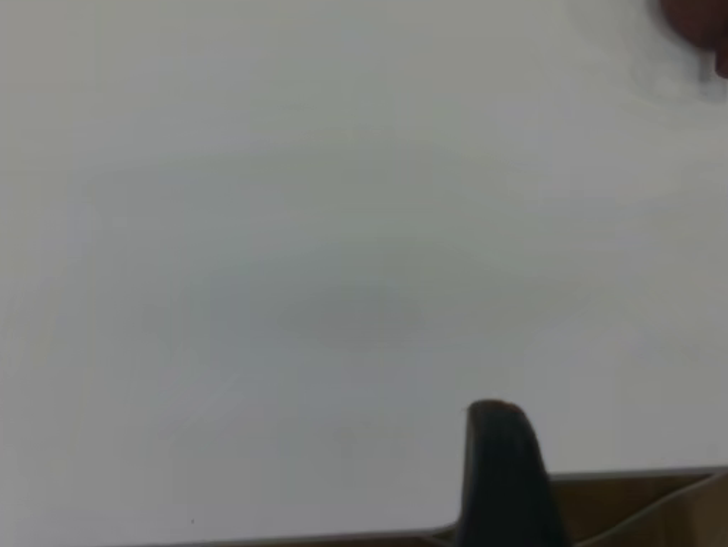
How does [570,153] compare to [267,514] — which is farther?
[570,153]

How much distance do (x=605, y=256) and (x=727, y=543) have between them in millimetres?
975

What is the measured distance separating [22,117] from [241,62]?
0.14m

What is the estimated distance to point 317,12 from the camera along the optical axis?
0.59 metres

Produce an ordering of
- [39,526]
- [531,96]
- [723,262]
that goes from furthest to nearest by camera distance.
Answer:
[531,96] → [723,262] → [39,526]

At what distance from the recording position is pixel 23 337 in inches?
19.45

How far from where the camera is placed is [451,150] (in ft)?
1.80

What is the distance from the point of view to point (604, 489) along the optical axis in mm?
1338

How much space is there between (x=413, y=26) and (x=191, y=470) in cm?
32.3

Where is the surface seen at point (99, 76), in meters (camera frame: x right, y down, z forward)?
(-0.173, -0.129, 0.570)

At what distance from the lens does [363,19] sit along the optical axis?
0.59m

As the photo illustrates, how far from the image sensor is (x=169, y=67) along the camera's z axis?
57.3cm

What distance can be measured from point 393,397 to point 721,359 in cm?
18.4

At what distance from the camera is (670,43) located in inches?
23.03

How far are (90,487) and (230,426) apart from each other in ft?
0.26

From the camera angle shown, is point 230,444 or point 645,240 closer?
point 230,444

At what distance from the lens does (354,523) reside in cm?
45.4

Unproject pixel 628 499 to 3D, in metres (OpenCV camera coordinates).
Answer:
(0.397, 0.339, 1.333)

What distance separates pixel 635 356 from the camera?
49.3 centimetres

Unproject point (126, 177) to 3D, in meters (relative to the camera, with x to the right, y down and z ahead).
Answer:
(-0.146, -0.059, 0.538)

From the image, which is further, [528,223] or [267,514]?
[528,223]

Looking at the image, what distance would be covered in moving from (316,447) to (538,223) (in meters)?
0.19

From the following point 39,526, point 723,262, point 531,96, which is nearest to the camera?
point 39,526
